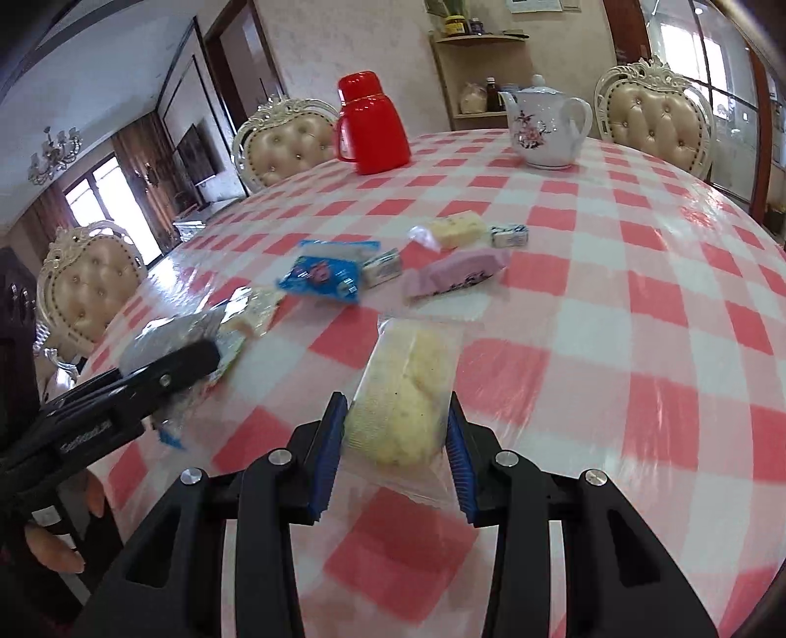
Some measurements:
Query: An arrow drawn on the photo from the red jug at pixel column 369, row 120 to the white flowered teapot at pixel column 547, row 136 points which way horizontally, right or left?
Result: Right
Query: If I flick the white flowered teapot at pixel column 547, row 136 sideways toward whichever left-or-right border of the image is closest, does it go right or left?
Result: Right
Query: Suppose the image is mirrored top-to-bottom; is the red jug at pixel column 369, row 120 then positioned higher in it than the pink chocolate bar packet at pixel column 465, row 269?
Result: No
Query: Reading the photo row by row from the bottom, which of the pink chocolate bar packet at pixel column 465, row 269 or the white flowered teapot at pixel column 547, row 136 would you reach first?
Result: The pink chocolate bar packet
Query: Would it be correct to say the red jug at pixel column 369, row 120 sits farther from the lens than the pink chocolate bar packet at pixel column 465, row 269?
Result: Yes
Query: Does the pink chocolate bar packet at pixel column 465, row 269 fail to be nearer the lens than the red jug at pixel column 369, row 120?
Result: No
